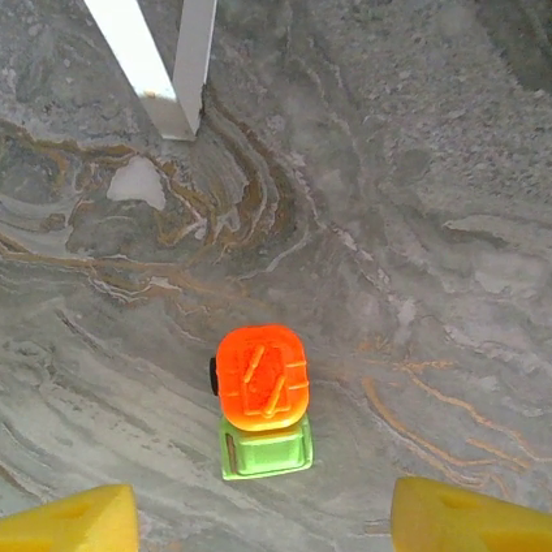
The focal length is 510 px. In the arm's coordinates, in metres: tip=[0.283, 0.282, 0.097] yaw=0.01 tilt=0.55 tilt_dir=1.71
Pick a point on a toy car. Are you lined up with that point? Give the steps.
Toy car: pixel (259, 365)
Where the gripper would land: (279, 456)
Error right in the image ≈ -0.005 m
Error up in the image ≈ 0.026 m
Image right, in the arm's axes = (cos(yaw), sin(yaw)) = (cos(0.01), sin(0.01)) = (1.000, 0.010)
Image up, in the arm's axes = (-sin(yaw), cos(yaw)) = (-0.010, 1.000)
Move = error right × image right + error up × image up = -0.005 × (1.000, 0.010) + 0.026 × (-0.010, 1.000) = (-0.005, 0.026) m
Goal = tip + move = (0.283, 0.282) + (-0.005, 0.026) = (0.278, 0.308) m
Distance to move = √((-0.005)² + 0.026²) = 0.026 m
Lined up (within 0.02 m)? 0.026 ≥ 0.02, so no
